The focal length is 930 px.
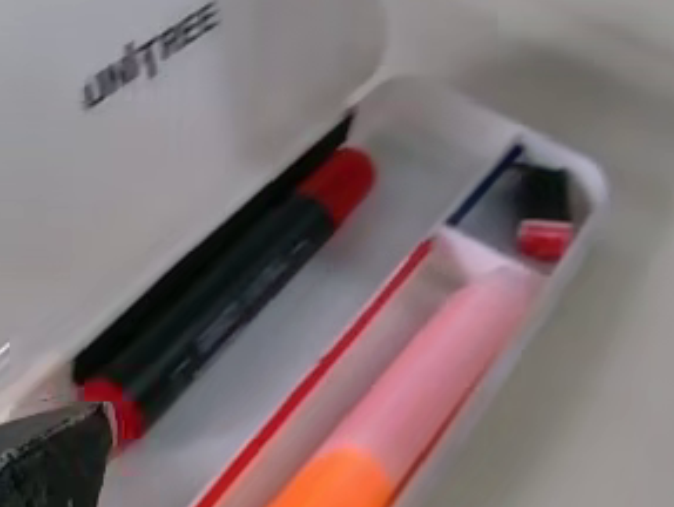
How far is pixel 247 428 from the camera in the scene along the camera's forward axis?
9.19 inches

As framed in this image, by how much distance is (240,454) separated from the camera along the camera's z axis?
0.694 feet

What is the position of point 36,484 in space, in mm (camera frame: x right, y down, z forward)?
(-25, 20, 77)

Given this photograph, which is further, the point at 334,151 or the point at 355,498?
the point at 334,151

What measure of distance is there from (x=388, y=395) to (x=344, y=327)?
0.05 m

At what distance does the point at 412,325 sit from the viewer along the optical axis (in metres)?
0.27

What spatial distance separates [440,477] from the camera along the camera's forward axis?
23.2 centimetres

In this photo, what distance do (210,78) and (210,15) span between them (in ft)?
0.05

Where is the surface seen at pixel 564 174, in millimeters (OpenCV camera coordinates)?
(74, -25, 308)

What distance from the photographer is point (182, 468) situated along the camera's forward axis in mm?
221

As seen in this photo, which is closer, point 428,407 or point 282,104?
point 428,407

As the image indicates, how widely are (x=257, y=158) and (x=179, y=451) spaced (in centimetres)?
9.6

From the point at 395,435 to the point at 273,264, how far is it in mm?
66

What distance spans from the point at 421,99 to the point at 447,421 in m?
0.14

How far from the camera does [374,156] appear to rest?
0.32 m

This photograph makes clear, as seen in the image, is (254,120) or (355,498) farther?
(254,120)

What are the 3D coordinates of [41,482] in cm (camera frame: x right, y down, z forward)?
(-2.5, 2.0, 7.8)

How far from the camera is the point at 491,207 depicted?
0.986 feet

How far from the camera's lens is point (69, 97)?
0.22 meters

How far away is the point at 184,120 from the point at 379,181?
3.00 inches

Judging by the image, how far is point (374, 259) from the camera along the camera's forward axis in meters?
0.28
